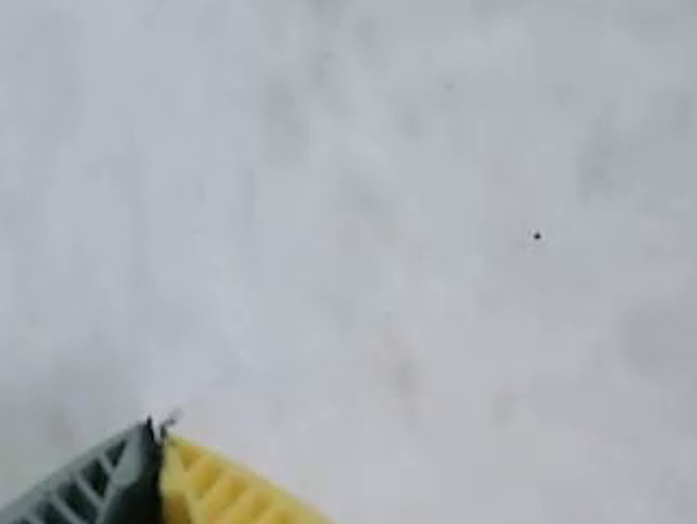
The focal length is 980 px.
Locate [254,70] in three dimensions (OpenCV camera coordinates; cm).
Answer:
(-1.6, -3.3, 17.0)

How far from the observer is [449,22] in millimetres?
173

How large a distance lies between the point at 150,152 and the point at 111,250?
18 millimetres

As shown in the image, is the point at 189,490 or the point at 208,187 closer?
the point at 189,490

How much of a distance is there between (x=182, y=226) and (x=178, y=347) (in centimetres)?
2.1

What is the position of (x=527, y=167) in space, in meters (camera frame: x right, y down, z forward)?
(0.029, -0.015, 0.167)

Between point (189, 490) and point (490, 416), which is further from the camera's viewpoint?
point (490, 416)

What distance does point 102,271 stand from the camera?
161mm

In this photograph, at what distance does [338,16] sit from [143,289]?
0.192 feet

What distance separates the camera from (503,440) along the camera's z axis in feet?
0.513

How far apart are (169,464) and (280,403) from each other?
39mm

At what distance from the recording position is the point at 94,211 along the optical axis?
0.534 ft

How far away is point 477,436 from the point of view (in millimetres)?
156

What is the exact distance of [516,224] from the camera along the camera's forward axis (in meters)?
0.165

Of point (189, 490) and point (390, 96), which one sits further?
point (390, 96)

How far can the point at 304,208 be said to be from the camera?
6.47 inches

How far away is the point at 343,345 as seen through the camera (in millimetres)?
159

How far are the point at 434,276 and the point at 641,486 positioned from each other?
0.045 metres

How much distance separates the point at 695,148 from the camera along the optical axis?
169 millimetres

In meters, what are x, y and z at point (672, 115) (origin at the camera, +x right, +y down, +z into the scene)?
(0.053, -0.024, 0.170)

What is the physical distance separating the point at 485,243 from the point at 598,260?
0.70 inches
